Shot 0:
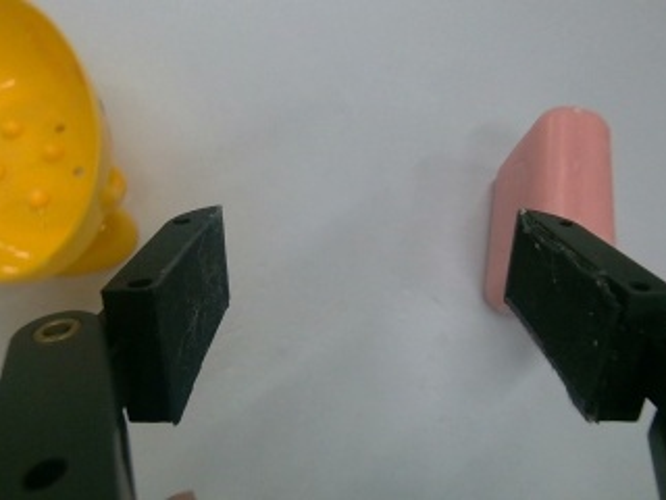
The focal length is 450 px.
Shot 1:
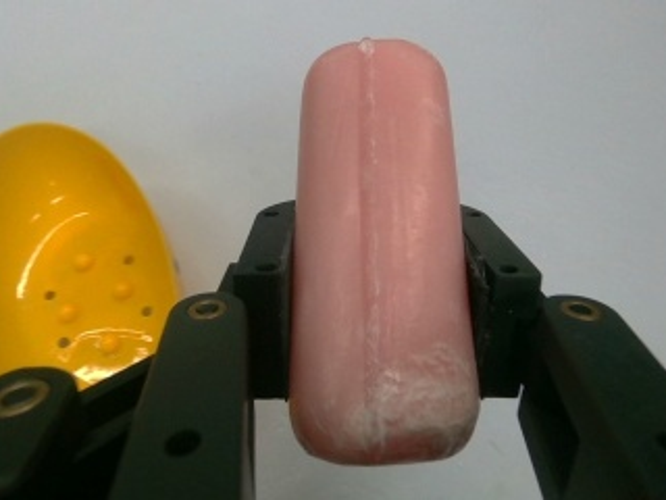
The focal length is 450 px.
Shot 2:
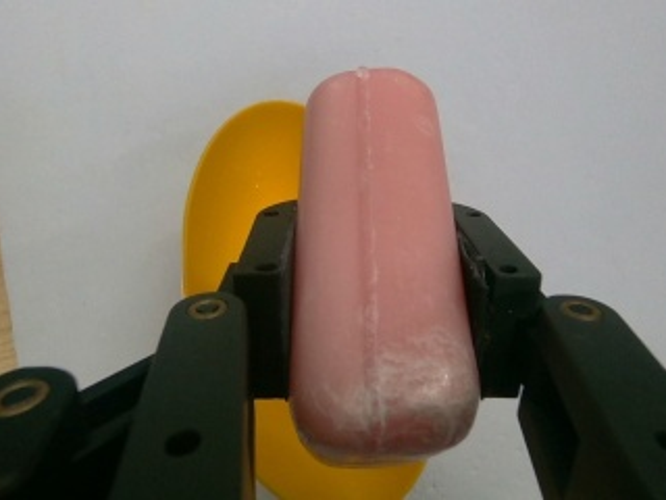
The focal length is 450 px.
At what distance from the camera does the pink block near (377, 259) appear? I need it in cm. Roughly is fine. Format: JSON {"answer_cm": 8}
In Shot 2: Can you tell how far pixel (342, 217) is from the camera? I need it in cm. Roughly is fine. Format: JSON {"answer_cm": 9}
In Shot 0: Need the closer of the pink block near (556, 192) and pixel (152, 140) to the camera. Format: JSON {"answer": "pink block near (556, 192)"}
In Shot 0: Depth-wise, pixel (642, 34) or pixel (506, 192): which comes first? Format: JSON {"answer": "pixel (506, 192)"}
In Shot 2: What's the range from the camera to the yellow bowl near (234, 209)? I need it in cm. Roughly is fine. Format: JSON {"answer_cm": 16}
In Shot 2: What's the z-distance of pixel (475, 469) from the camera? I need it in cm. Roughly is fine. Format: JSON {"answer_cm": 17}
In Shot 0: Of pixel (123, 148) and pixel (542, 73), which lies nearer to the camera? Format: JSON {"answer": "pixel (123, 148)"}
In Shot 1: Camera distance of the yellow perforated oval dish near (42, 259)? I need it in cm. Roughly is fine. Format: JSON {"answer_cm": 18}
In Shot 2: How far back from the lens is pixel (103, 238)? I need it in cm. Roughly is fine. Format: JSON {"answer_cm": 19}
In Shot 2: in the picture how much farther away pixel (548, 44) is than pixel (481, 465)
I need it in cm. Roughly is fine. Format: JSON {"answer_cm": 7}
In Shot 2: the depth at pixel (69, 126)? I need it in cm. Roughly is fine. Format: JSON {"answer_cm": 20}
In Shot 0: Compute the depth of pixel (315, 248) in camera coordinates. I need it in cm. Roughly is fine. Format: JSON {"answer_cm": 20}
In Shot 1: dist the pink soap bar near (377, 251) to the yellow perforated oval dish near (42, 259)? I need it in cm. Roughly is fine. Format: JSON {"answer_cm": 16}
